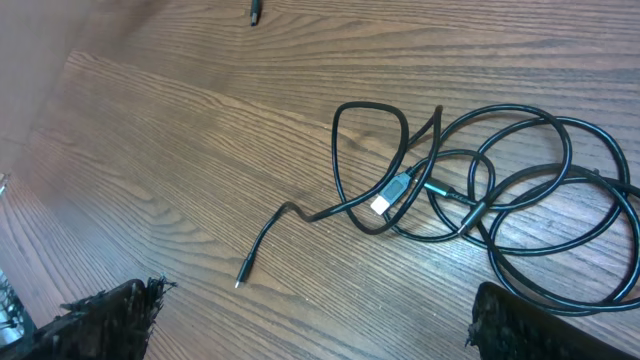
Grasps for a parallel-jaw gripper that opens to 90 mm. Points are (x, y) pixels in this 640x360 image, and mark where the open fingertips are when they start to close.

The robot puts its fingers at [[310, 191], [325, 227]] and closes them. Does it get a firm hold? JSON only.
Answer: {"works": false, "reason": "slips"}

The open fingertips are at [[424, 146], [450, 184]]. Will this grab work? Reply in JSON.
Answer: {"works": false, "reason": "misses"}

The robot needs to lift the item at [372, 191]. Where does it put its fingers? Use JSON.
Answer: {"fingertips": [[347, 191], [372, 225]]}

